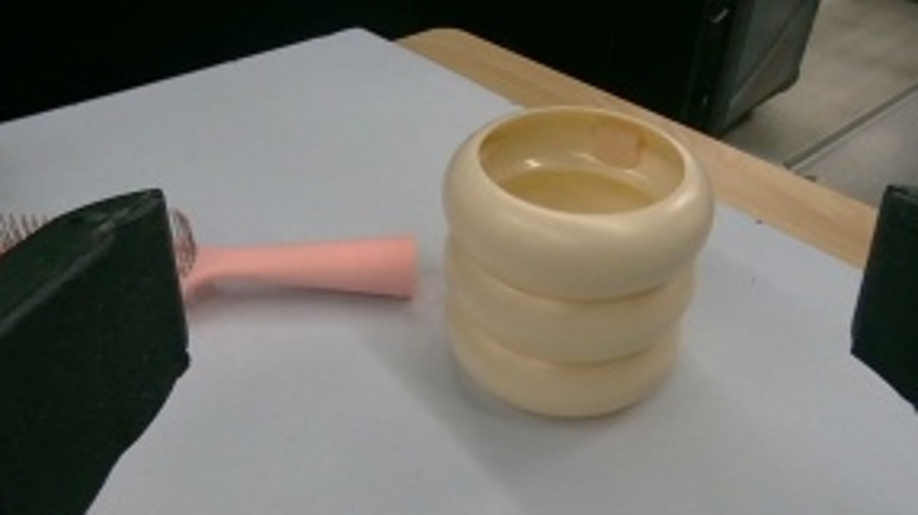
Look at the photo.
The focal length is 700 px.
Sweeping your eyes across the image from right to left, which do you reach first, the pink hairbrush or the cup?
the cup
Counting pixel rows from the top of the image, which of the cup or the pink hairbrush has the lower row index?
the cup
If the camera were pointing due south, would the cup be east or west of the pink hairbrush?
west
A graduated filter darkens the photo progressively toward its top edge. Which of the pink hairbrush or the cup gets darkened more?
the cup
